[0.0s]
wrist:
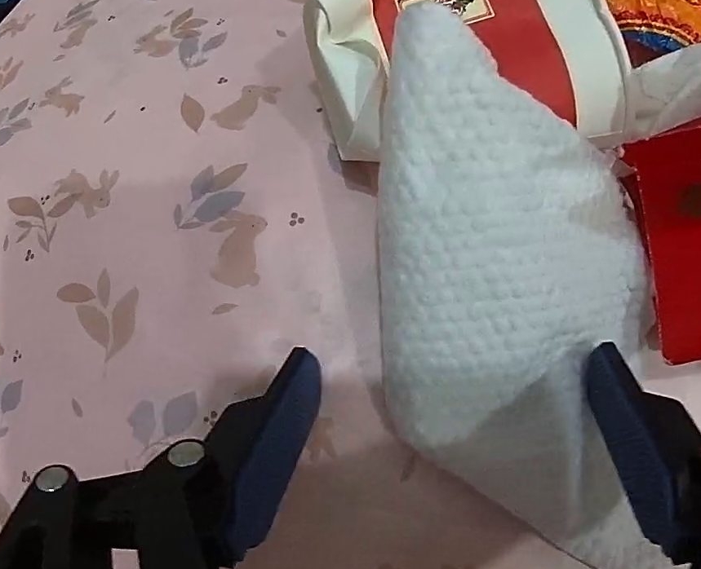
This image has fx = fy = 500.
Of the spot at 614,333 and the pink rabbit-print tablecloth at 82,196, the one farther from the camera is the pink rabbit-print tablecloth at 82,196.
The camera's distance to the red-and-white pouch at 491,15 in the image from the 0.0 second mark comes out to 5 inches.
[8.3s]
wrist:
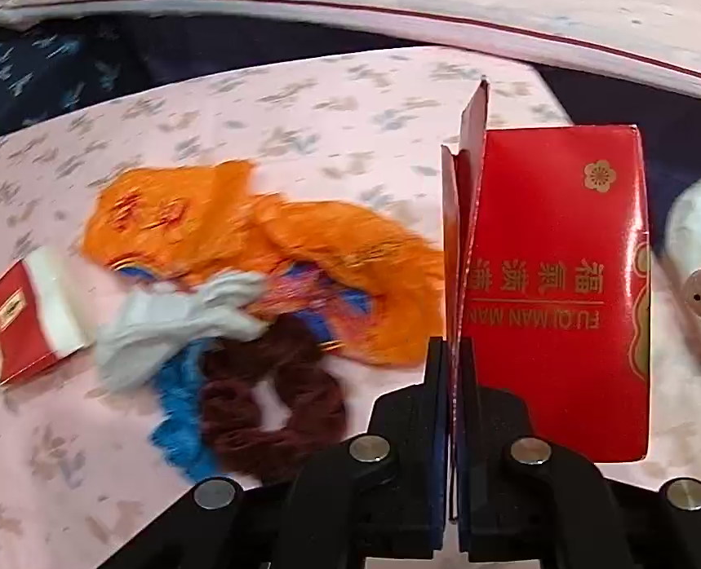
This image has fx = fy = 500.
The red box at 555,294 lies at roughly 5 inches from the camera.
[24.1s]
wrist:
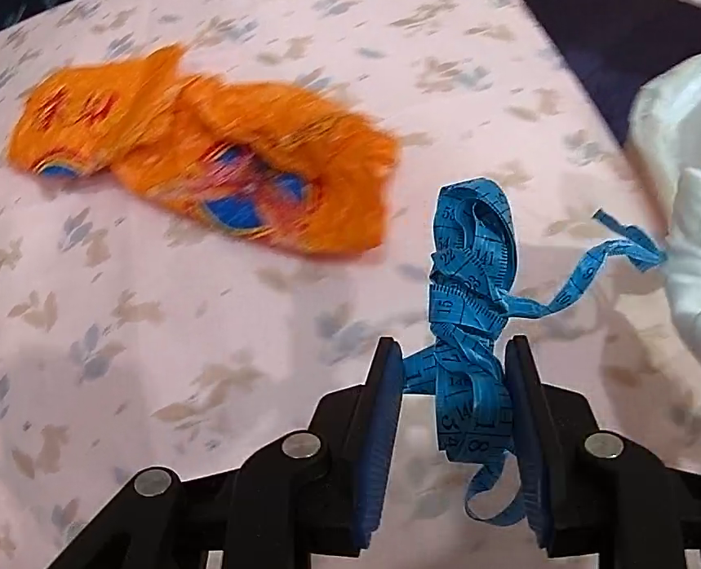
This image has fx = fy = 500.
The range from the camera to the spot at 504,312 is 5 inches.
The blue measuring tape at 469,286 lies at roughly 5 inches from the camera.
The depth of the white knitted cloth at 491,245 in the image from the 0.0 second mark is 4 inches.
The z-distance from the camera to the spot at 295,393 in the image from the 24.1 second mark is 8 inches.
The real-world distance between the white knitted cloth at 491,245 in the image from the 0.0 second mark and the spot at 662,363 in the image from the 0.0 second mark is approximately 3 inches.
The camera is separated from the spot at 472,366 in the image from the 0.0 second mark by 4 inches.
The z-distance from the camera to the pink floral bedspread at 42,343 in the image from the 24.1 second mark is 9 inches.
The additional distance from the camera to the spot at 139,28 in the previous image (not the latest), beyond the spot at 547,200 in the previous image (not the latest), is 23 inches.
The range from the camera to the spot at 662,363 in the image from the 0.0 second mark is 5 inches.
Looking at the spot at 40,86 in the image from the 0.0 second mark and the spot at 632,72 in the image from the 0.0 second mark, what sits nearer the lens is the spot at 632,72 in the image from the 0.0 second mark.
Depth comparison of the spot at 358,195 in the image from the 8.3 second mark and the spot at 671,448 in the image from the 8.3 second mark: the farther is the spot at 358,195 in the image from the 8.3 second mark.
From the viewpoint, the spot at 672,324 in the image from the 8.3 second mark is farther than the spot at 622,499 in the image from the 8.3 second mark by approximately 7 inches.
